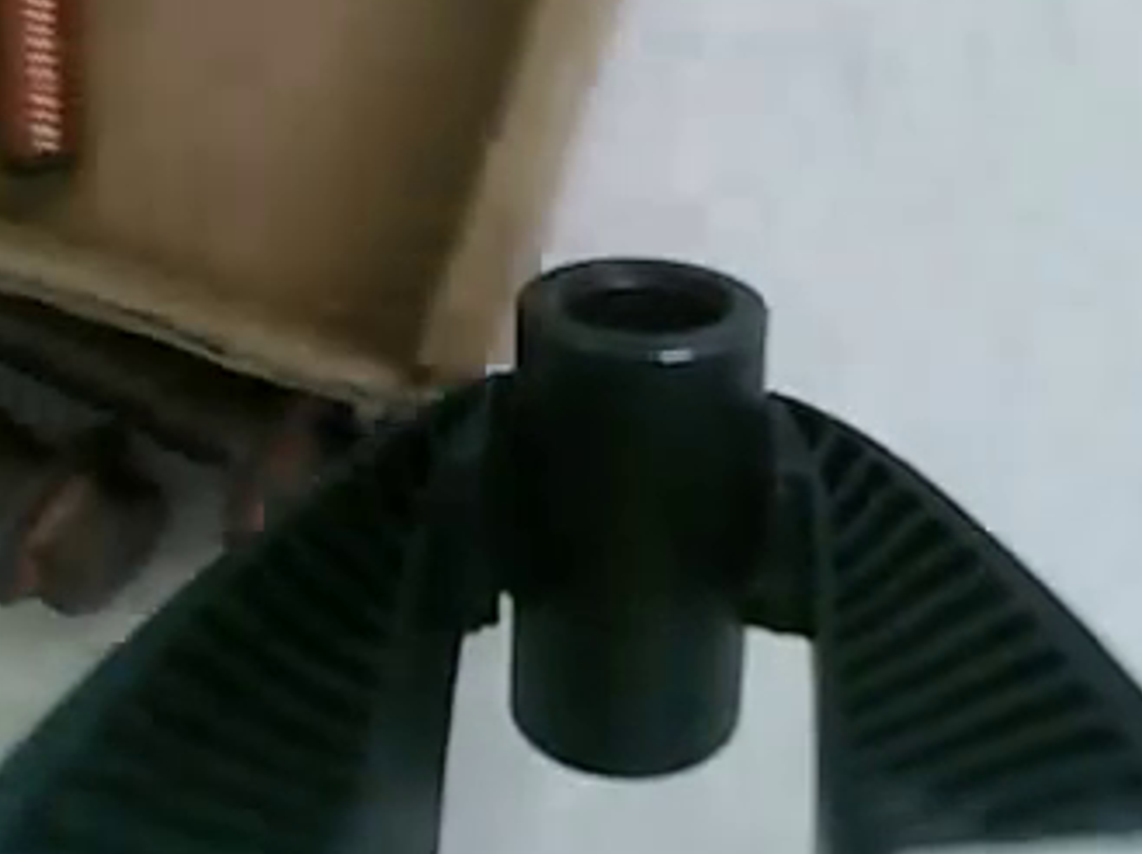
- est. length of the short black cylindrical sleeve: 1.6 inches
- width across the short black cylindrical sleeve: 0.9 inches
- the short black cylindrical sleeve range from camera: 4.6 inches
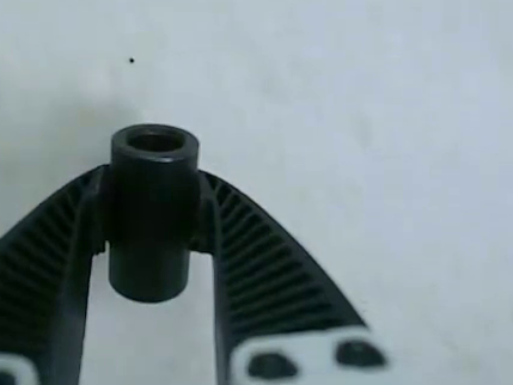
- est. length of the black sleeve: 1.7 inches
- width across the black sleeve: 0.9 inches
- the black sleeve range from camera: 4.6 inches
